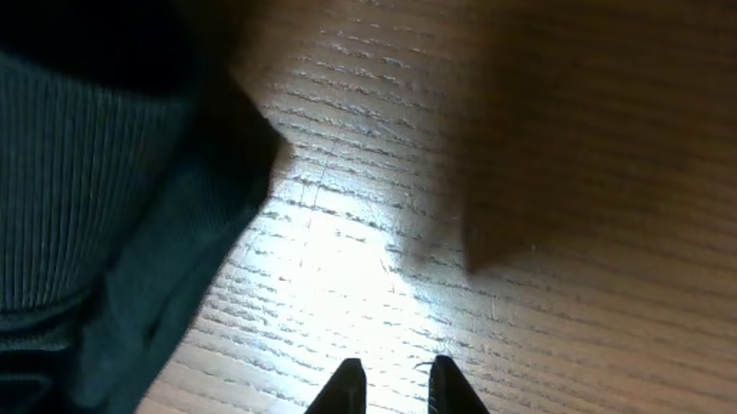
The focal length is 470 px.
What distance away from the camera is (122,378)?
138mm

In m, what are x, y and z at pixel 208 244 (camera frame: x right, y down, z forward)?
(-0.040, 0.009, 0.119)

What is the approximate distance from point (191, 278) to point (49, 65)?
0.06 metres

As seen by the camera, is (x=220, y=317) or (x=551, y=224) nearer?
(x=551, y=224)

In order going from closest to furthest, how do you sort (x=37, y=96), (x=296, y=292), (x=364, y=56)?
(x=37, y=96)
(x=364, y=56)
(x=296, y=292)

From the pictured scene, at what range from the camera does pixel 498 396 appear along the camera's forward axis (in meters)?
0.12

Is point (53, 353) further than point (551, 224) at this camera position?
Yes

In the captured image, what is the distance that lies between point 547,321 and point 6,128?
0.379 feet

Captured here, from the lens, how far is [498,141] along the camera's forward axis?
0.10 metres

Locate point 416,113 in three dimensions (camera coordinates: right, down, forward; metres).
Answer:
(0.011, -0.020, 0.103)

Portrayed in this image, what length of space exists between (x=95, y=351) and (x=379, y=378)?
78 mm

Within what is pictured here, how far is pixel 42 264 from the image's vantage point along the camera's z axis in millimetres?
96

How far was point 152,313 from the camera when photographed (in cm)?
12.6

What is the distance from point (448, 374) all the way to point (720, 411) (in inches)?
3.18

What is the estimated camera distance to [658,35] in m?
0.09

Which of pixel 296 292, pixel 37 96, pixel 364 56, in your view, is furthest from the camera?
pixel 296 292

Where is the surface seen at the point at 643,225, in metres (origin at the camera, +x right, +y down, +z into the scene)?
(0.061, 0.004, 0.099)

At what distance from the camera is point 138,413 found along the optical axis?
149 mm

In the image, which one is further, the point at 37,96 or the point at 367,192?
the point at 367,192

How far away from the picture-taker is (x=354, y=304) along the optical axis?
12.1 cm

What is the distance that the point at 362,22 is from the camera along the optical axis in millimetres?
100

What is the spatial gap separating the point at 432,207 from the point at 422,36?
0.122ft
